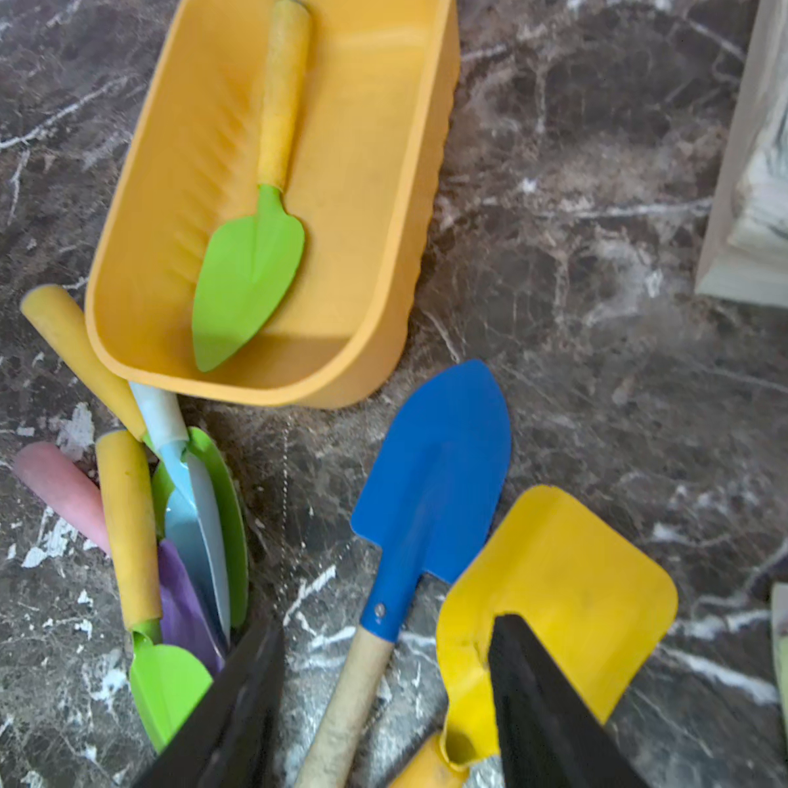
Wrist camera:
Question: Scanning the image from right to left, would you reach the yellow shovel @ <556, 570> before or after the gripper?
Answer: before

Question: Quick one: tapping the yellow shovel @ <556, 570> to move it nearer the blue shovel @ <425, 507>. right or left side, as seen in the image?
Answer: right

